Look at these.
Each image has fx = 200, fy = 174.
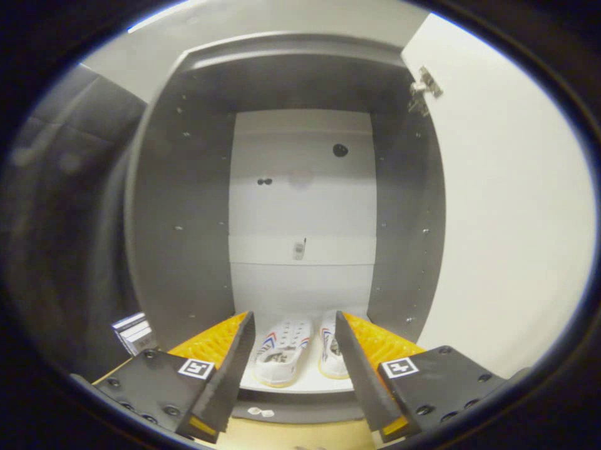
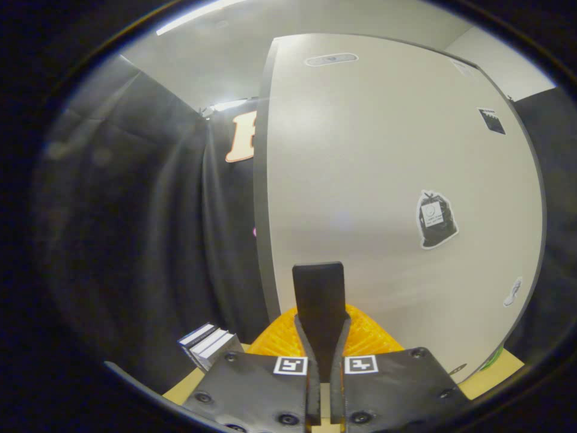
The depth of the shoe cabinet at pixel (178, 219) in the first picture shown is 250 millimetres.
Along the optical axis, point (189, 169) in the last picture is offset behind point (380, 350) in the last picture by 839 millimetres.
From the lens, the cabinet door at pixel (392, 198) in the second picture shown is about 138 millimetres away.
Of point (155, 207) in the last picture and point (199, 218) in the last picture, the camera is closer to point (155, 207) in the last picture.
